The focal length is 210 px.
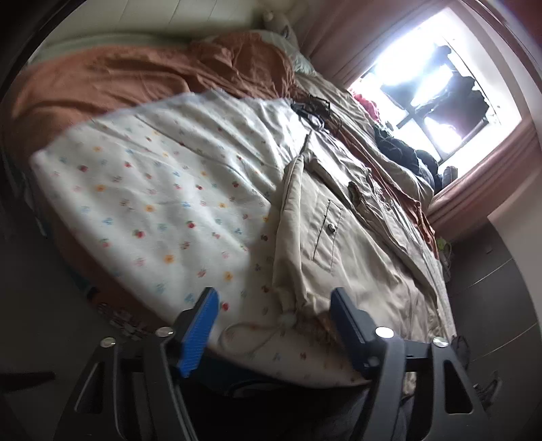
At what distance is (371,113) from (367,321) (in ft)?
6.435

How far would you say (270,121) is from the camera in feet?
1.389

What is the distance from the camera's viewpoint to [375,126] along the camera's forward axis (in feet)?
4.528

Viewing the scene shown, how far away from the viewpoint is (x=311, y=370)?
160mm

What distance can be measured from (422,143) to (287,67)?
7.581 feet

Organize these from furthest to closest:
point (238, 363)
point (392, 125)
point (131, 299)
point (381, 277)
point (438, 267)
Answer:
point (392, 125) > point (438, 267) > point (381, 277) > point (238, 363) > point (131, 299)

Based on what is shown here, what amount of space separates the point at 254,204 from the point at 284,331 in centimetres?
13.8

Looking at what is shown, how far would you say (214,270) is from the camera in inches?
6.20

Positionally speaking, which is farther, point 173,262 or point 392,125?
point 392,125

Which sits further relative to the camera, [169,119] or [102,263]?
[169,119]

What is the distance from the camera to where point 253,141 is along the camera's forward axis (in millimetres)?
309

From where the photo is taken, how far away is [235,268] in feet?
0.561

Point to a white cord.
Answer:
[257,334]

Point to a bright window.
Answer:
[434,85]

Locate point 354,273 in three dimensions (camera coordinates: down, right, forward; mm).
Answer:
(53, 118, 278)

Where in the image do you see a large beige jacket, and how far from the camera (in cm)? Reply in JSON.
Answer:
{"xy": [339, 237], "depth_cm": 30.2}

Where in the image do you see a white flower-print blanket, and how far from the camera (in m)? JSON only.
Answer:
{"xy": [152, 190], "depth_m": 0.155}

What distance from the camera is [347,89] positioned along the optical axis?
1272mm

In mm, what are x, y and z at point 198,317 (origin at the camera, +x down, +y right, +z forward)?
(35, -32, 83)

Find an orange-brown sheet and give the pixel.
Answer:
[136, 75]

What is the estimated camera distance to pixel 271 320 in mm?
163

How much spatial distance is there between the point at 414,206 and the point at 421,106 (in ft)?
5.269
